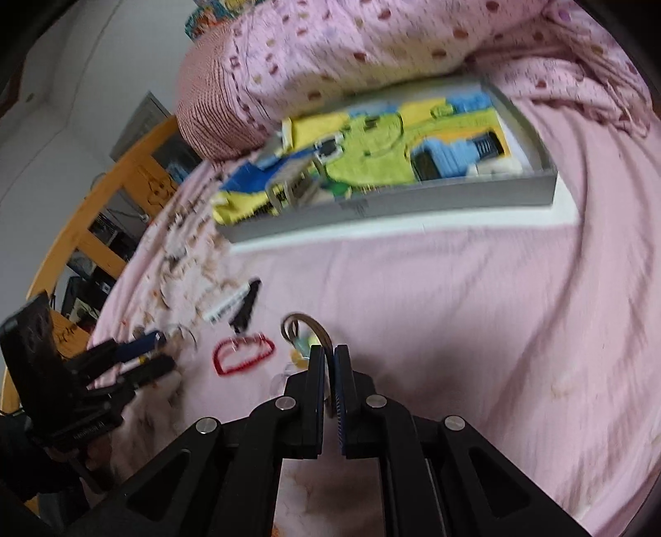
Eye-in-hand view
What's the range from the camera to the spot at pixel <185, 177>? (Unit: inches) Depth: 57.6 inches.
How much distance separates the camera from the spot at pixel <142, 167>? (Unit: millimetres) Approximately 460 millimetres.
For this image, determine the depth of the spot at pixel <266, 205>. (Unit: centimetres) I'd say 28.6 centimetres.
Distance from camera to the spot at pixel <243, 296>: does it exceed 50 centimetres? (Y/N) N
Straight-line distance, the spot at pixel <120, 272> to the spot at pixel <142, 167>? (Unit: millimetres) roughly 268 millimetres
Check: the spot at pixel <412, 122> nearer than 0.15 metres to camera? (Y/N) N
